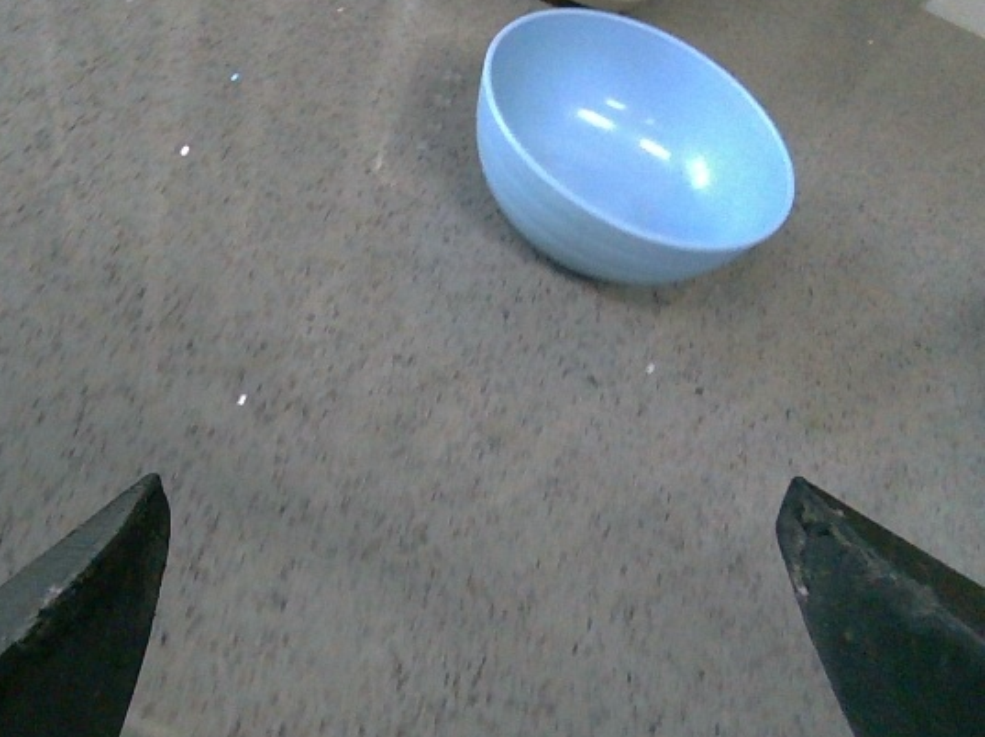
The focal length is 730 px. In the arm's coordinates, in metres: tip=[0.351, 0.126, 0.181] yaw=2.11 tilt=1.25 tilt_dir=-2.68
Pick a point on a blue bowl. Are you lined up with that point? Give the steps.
Blue bowl: pixel (631, 160)
Where the gripper would land, going straight down: (315, 731)
Error right in the picture ≈ 0.126 m
Error up in the picture ≈ 0.250 m
Picture right, in the arm's axes = (cos(yaw), sin(yaw)) = (cos(2.11), sin(2.11)) = (-0.513, 0.858)
Picture up, in the arm's axes = (-sin(yaw), cos(yaw)) = (-0.858, -0.513)
Move = error right · picture right + error up · picture up = 0.126 · (-0.513, 0.858) + 0.250 · (-0.858, -0.513) = (-0.279, -0.020) m
Goal = tip + move = (0.351, 0.126) + (-0.279, -0.020) = (0.072, 0.106) m
Length of the move = √((-0.279)² + (-0.020)²) = 0.280 m
Lined up (within 0.02 m)? 0.280 ≥ 0.02, so no
